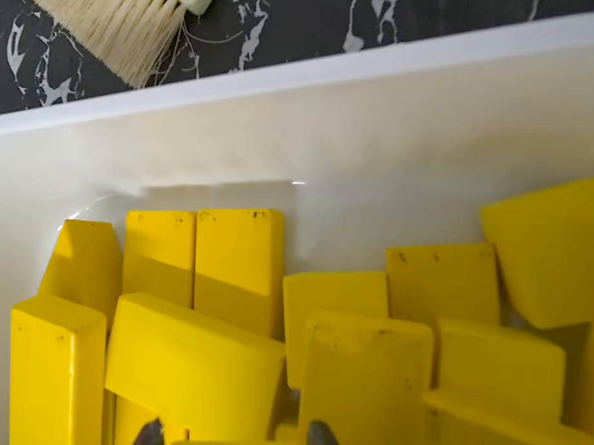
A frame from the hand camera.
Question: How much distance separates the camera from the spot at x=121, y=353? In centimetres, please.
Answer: Around 13.6 centimetres.

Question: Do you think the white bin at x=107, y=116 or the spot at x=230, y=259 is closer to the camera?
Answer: The white bin at x=107, y=116 is closest.

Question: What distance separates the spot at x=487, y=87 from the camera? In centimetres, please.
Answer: About 9.6 centimetres.

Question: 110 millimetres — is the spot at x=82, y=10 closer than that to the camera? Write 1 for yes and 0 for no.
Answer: 0

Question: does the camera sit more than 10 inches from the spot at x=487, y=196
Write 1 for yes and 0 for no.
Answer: 0

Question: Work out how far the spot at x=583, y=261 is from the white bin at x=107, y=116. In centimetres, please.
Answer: Around 12.3 centimetres, point to point.

